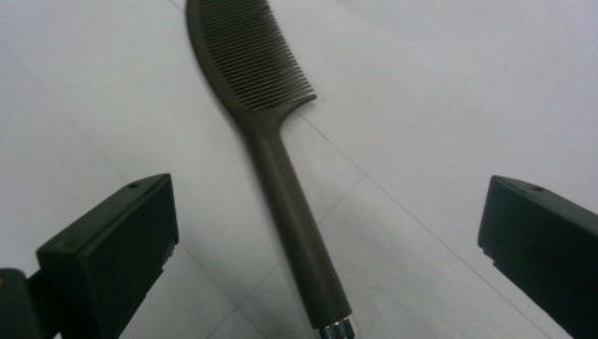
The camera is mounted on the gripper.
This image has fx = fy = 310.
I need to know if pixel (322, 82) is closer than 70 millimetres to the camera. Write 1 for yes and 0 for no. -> 0
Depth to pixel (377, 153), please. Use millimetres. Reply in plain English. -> The camera's distance to pixel (377, 153) comes out to 164 millimetres.
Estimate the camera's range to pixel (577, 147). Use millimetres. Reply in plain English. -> The z-distance from the camera to pixel (577, 147) is 161 millimetres.
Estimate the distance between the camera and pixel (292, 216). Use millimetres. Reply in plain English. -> The image puts pixel (292, 216) at a depth of 152 millimetres.
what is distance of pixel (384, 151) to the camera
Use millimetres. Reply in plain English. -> The image puts pixel (384, 151) at a depth of 164 millimetres.
